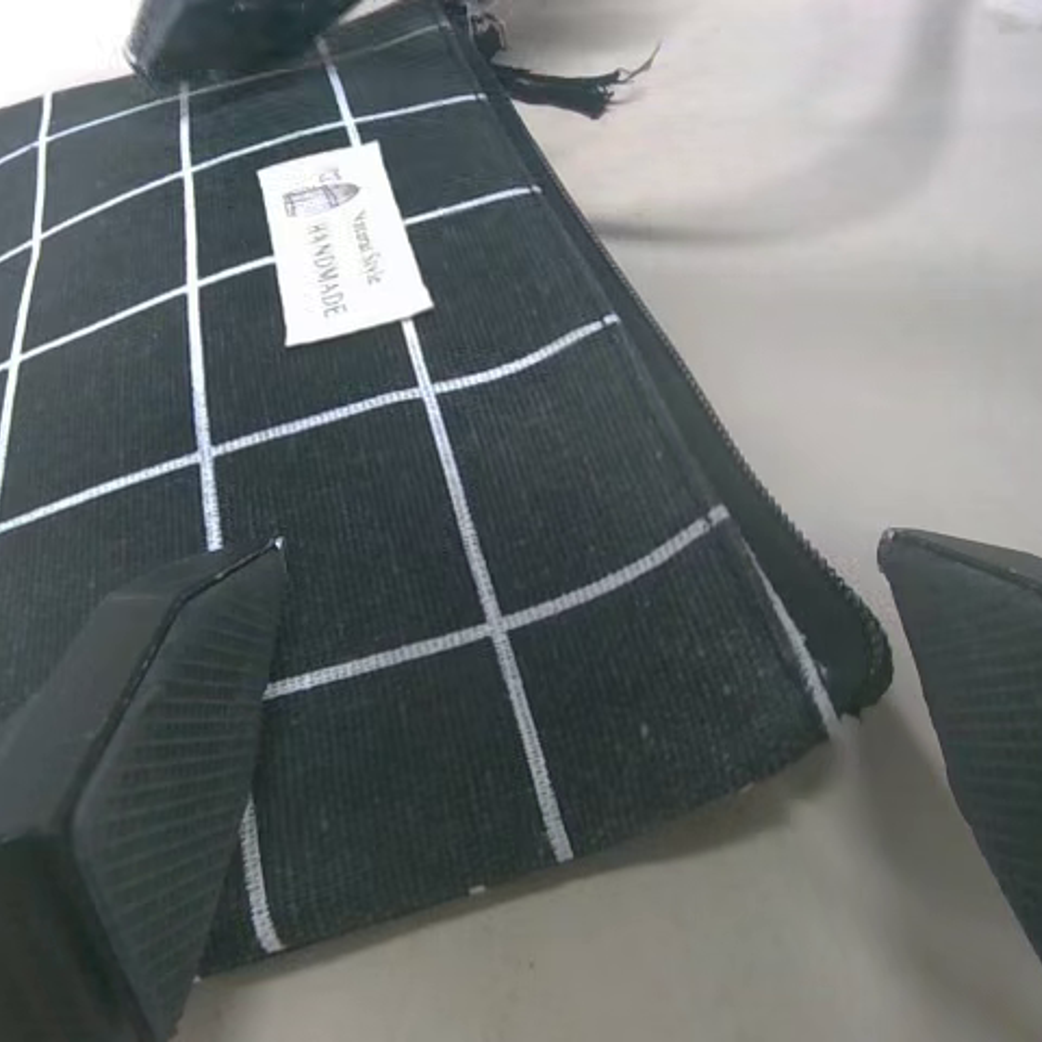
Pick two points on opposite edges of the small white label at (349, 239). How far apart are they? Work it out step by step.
Physical size ≈ 2.3 cm
Opposite edges: (275, 258), (405, 226)
Size in the image = sqrt((405 - 275)^2 + (258 - 226)^2) = 134 px
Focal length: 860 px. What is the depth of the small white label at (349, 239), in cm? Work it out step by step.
Distance from the camera = focal length * physical size / size in the image = 860 * 2.3 / 134 = 14.8 cm
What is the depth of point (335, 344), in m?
0.133
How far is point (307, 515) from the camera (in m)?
0.115
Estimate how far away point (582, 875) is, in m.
0.104
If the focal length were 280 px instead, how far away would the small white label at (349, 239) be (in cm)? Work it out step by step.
Distance from the camera = focal length * physical size / size in the image = 280 * 2.3 / 134 = 4.8 cm
